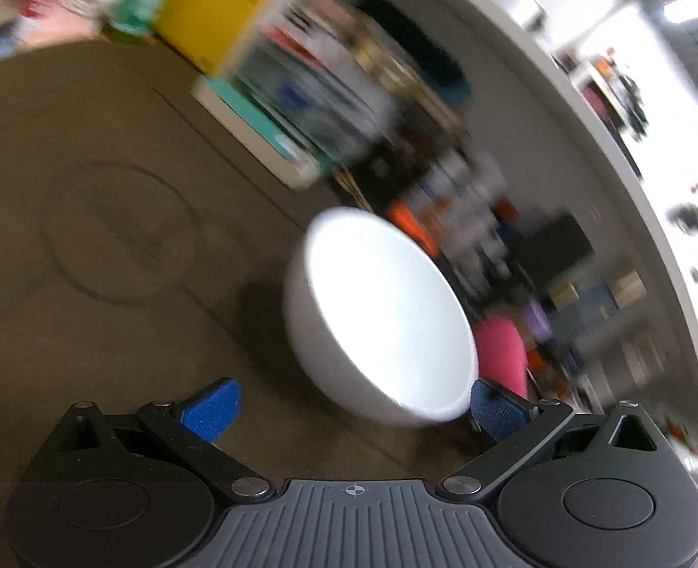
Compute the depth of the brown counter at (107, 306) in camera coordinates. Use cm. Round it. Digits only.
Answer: 15
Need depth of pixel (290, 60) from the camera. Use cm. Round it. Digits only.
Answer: 28
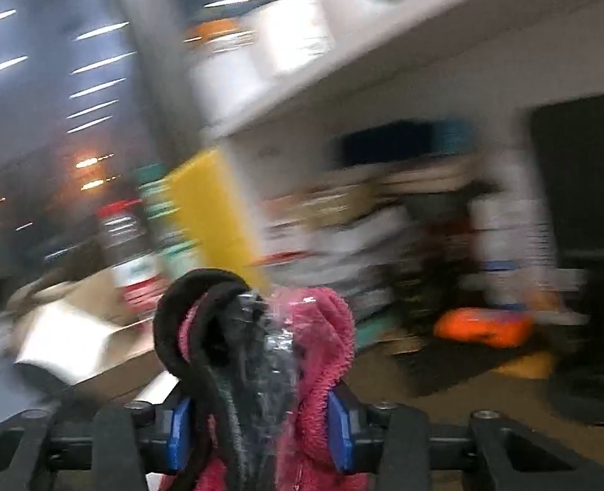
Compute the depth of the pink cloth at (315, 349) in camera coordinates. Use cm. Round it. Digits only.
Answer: 12
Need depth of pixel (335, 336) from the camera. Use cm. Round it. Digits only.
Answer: 12
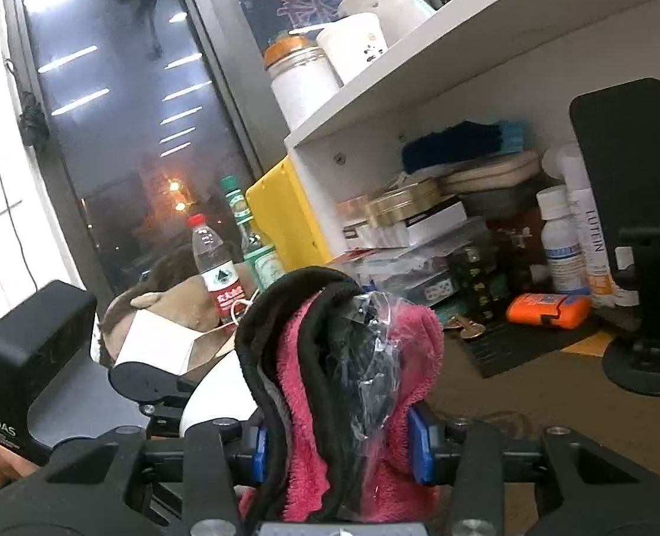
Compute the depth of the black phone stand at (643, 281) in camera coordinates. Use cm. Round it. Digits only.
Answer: 20
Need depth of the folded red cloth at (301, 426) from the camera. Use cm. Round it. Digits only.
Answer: 10
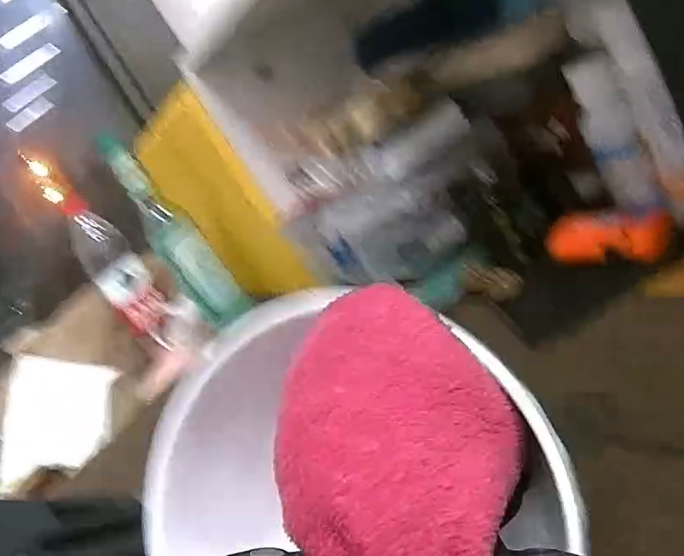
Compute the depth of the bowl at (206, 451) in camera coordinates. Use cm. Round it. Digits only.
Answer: 18
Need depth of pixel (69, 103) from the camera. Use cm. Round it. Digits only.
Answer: 103
